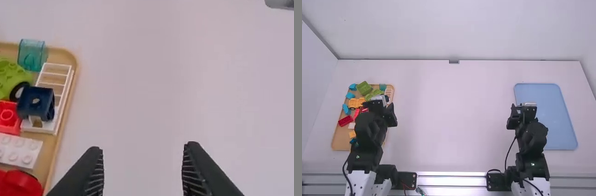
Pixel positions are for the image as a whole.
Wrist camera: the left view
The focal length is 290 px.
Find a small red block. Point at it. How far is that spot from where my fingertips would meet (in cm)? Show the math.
Where the fingertips would meet: pixel (144, 160), depth ≈ 9.5 cm
Small red block: pixel (4, 116), depth ≈ 32.2 cm
Ahead = object depth - fingertip depth = 32.2 - 9.5 = 22.7 cm
Right of the fingertips ≈ -15.6 cm
Down from the fingertips ≈ 3.4 cm
Total distance = sqrt(ahead^2 + right^2 + down^2) = sqrt(22.7^2 + (-15.6)^2 + 3.4^2) = 27.8 cm
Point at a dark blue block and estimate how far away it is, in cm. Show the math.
Location: (37, 103)
Opposite edges: (17, 101), (53, 105)
Span in the image = sqrt((53 - 17)^2 + (105 - 101)^2) = 36 px
True span ≈ 3.8 cm
Depth = focal length * true span / span in the image = 290 * 3.8 / 36 = 30.6 cm
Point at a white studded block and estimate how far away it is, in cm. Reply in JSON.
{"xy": [12, 149], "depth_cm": 31.1}
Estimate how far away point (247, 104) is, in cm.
39.1
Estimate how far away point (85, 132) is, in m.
0.346
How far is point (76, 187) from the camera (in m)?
0.069
